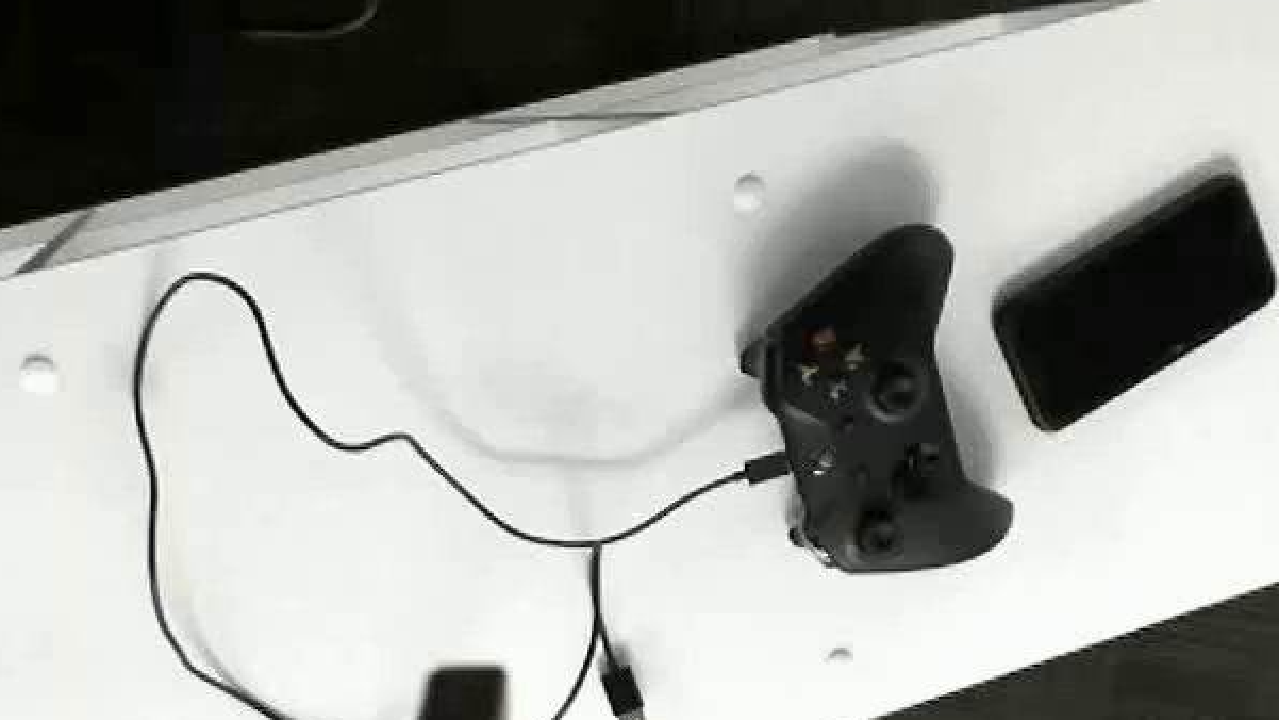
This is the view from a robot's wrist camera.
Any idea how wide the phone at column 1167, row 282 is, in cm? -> 7.0
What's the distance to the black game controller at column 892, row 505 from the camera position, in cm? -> 68.1
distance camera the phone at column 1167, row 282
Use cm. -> 73.6
